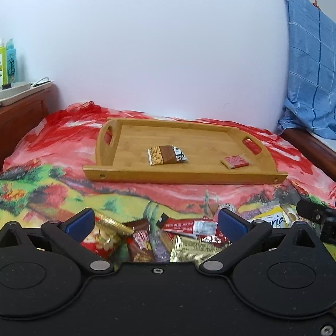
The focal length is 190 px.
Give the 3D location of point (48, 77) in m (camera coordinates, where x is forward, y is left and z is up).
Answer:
(0.572, 0.453, 0.342)

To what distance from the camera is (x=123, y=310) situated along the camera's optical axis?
0.135 feet

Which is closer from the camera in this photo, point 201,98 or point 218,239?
point 218,239

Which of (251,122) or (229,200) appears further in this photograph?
(251,122)

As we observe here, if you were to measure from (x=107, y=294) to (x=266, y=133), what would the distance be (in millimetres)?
788

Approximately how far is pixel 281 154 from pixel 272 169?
0.658ft

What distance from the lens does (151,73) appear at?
635 millimetres

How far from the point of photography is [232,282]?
5.2 centimetres

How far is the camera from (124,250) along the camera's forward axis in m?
0.207

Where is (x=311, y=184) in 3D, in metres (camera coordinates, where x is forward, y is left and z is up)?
(0.382, -0.359, -0.042)

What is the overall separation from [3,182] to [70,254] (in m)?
0.333

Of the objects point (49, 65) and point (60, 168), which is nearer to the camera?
point (60, 168)

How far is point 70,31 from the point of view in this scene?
20.00 inches

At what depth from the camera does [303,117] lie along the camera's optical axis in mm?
625

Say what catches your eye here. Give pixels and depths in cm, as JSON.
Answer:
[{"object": "wooden tray", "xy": [185, 176], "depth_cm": 30.8}, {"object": "patterned bedspread", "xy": [38, 191], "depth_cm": 26.2}, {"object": "peanut-and-chocolate bar", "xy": [167, 155], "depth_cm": 35.4}, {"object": "small red packet", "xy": [235, 160], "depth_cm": 37.9}, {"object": "wooden side cabinet", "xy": [4, 122], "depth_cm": 33.6}]

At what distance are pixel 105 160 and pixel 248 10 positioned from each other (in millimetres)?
747

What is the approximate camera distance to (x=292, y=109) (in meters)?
0.637

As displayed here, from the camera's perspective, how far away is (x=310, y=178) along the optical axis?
40.6 centimetres
